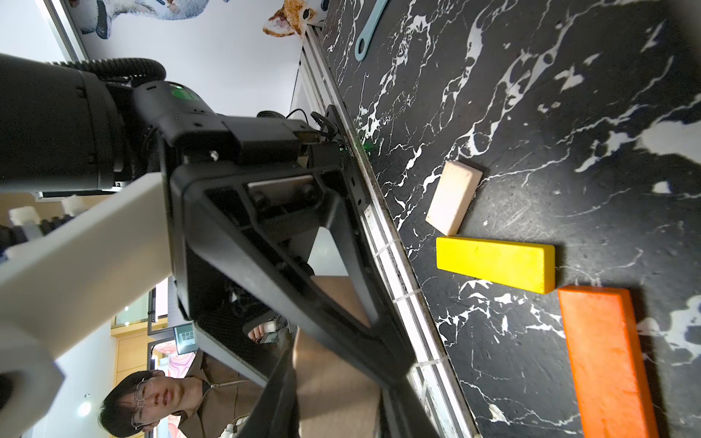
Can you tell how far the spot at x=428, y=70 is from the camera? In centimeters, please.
25.3
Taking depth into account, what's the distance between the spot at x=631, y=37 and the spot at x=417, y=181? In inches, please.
6.7
